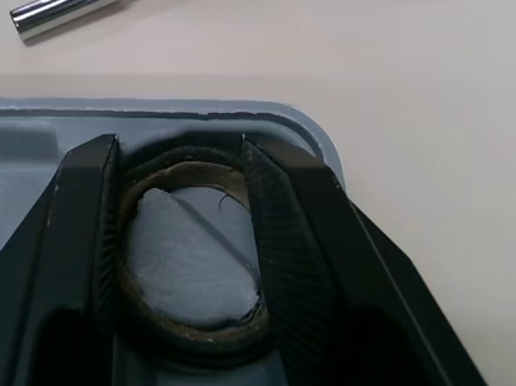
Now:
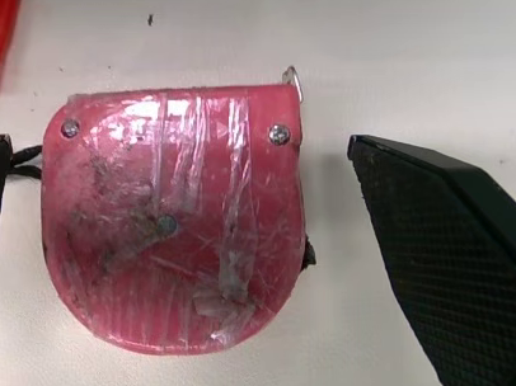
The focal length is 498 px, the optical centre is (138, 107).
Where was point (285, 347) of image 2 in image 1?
out of view
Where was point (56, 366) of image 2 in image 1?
out of view
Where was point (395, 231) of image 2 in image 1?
on the gripper
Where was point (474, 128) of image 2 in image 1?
out of view
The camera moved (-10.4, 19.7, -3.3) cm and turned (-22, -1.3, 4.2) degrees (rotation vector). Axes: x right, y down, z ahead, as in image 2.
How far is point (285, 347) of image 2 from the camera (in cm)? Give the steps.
Same point in image 1: out of view, so can't triangulate
Depth by eye ≈ 10.3 cm
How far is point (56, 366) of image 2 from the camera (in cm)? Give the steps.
Same point in image 1: out of view, so can't triangulate
Depth by eye ≈ 10.8 cm
